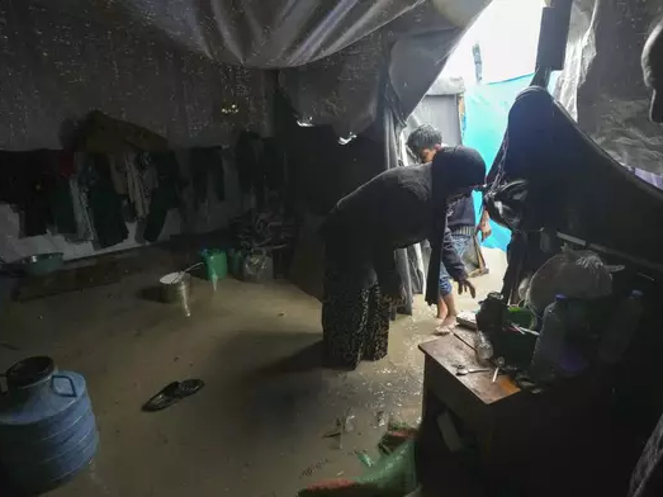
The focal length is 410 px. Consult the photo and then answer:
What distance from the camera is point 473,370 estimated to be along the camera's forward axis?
1381mm

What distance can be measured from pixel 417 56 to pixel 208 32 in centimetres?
121

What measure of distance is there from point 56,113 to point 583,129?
3.36 meters

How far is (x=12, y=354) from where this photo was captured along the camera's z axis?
8.52 feet

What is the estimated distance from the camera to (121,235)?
3.72 metres

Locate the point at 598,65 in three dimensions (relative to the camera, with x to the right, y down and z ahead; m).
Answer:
(0.80, -0.55, 1.20)

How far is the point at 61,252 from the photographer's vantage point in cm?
363

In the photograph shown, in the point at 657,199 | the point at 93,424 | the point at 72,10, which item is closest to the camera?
the point at 657,199

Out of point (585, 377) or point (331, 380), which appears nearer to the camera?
point (585, 377)

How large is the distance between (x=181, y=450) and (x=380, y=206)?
4.62 feet

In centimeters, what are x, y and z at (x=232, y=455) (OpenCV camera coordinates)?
(-42, 88, 177)

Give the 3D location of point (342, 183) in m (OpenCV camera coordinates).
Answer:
(0.10, -0.56, 3.56)

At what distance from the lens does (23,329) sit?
2881 mm

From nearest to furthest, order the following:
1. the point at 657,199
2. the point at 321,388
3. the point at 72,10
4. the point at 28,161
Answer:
1. the point at 657,199
2. the point at 321,388
3. the point at 72,10
4. the point at 28,161

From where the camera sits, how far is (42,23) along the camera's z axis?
288 cm

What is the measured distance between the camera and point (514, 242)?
1593 millimetres

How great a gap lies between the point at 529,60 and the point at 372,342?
8.11 feet

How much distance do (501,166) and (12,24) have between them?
324 centimetres

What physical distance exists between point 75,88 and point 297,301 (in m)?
2.23

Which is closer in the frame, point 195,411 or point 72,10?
point 195,411

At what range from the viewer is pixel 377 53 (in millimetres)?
2674

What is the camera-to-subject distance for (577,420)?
1365mm

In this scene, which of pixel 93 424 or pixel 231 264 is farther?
pixel 231 264
